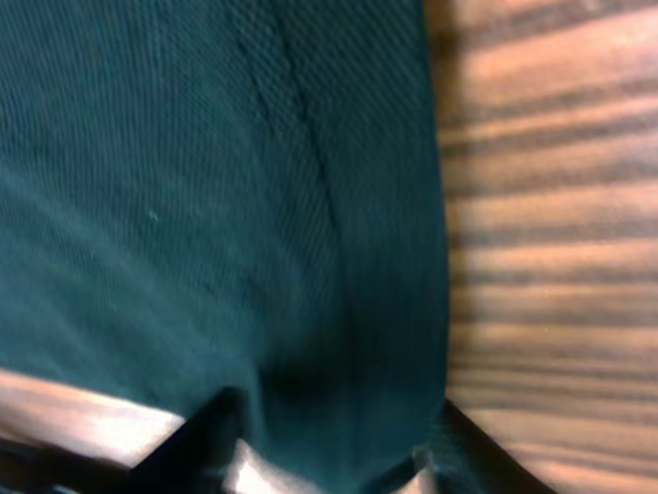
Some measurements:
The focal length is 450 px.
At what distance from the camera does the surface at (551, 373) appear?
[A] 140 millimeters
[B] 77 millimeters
B
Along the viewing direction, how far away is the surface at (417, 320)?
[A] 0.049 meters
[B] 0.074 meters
B
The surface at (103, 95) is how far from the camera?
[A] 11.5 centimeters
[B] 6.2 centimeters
B
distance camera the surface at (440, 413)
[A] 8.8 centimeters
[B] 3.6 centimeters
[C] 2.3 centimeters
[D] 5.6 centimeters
A
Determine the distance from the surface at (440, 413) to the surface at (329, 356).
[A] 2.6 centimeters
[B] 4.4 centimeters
A
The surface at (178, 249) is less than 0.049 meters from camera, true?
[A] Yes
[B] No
B
